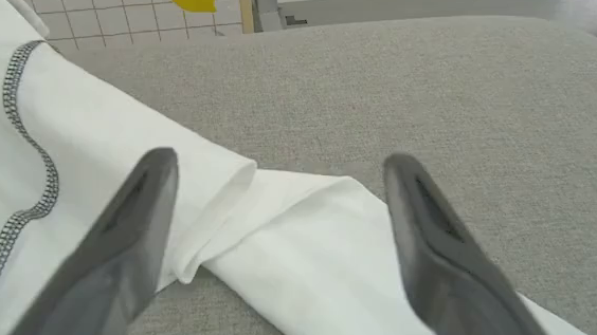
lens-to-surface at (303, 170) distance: 10.1 inches
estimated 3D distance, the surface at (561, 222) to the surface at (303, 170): 4.6 inches
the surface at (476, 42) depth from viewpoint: 14.5 inches
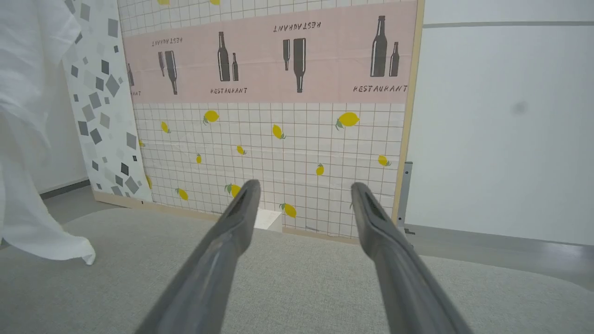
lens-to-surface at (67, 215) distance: 51.9 inches
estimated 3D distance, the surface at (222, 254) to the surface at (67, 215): 73.0 inches
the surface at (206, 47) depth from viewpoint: 36.8 inches
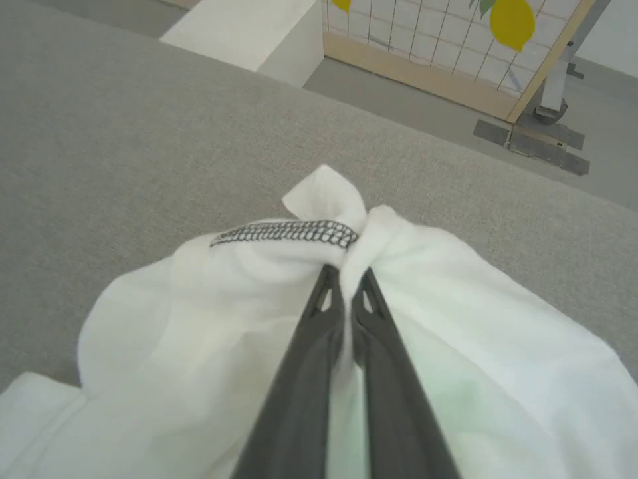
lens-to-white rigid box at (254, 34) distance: 24.8 inches
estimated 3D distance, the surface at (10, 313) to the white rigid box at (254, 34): 24.6 inches
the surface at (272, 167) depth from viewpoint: 9.1 inches
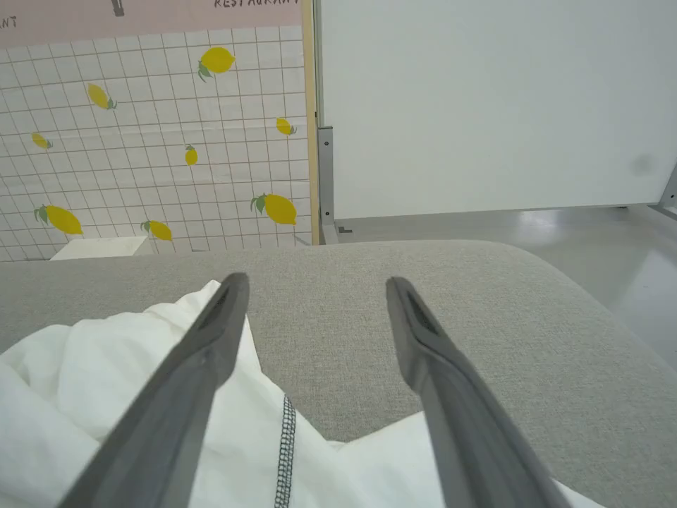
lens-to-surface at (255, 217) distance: 36.0 inches
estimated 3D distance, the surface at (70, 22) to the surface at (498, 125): 42.7 inches
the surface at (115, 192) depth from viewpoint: 33.2 inches
